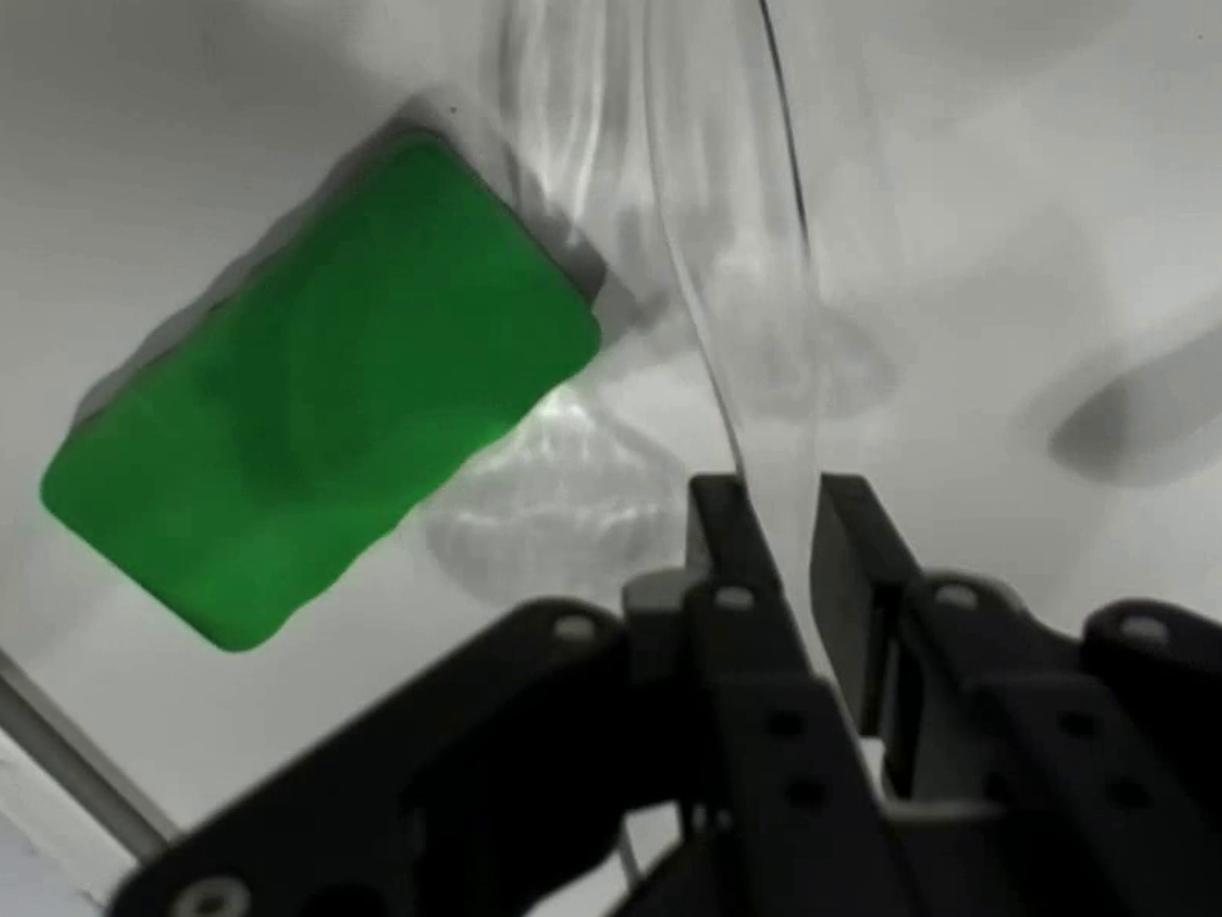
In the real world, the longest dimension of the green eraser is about 107 mm.
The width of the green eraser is 55 mm.
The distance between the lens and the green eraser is 220 mm.
